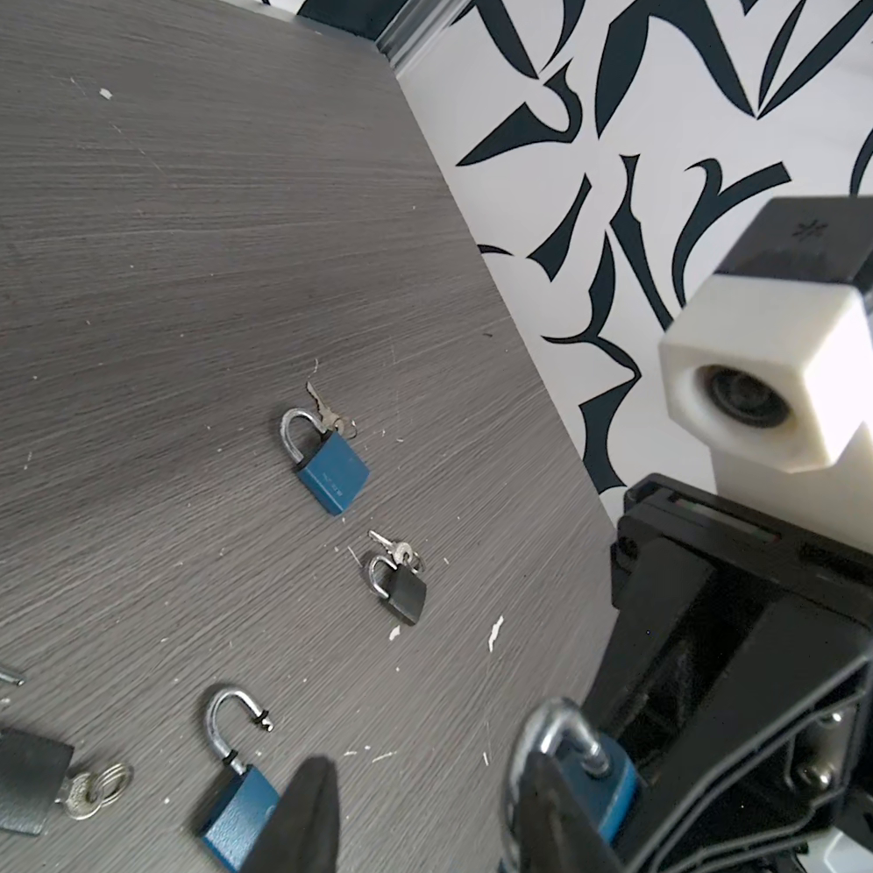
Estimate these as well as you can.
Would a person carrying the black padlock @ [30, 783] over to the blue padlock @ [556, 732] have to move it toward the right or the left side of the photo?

right

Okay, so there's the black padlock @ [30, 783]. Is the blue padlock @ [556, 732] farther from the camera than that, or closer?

closer

